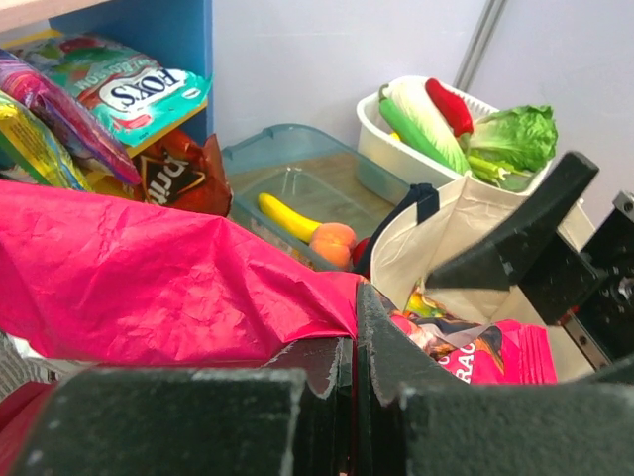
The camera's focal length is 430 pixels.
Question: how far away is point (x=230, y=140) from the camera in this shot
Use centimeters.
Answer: From the look of it, point (x=230, y=140) is 79.6 centimeters from the camera.

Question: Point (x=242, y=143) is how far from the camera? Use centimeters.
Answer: The depth of point (x=242, y=143) is 73.6 centimeters.

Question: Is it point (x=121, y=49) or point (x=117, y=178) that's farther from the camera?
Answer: Between point (x=121, y=49) and point (x=117, y=178), the more distant from the lens is point (x=121, y=49).

